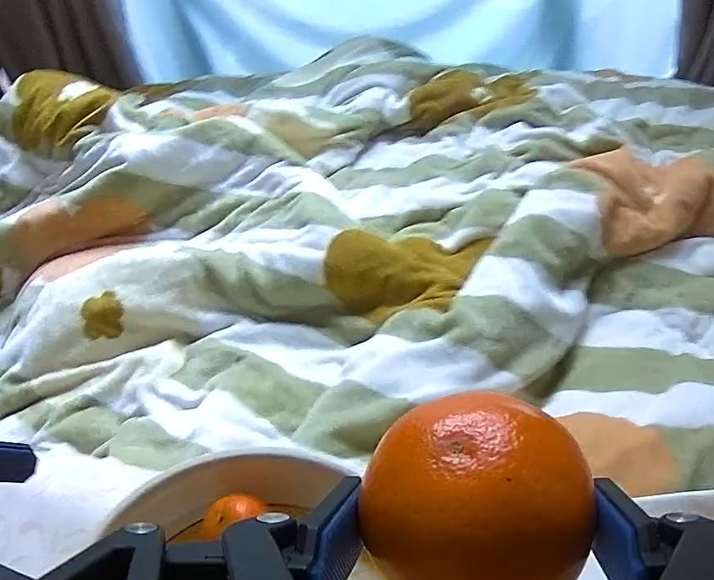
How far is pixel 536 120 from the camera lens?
85.9 centimetres

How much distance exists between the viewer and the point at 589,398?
0.50m

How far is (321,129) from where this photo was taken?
932 millimetres

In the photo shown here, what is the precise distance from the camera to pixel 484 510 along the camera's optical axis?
10.5 centimetres

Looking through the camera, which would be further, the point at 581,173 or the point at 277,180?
the point at 277,180

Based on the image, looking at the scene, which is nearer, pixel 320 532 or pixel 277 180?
pixel 320 532

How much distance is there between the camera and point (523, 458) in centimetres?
11.0

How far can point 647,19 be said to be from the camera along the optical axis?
1124 millimetres

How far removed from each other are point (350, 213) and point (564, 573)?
2.130ft

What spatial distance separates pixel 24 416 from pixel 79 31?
101.4cm

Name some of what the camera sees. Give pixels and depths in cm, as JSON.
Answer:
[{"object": "bowl", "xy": [221, 476], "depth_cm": 28.6}]

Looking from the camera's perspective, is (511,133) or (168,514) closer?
(168,514)

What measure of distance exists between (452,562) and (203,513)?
21.5cm

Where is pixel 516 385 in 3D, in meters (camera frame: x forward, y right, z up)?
(0.503, 0.136, -0.082)

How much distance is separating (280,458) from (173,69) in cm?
145.0

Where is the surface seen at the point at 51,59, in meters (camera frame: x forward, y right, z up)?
(1.288, -0.773, 0.569)

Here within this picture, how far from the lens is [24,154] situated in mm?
969

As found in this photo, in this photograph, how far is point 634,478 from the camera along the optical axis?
39.5 cm
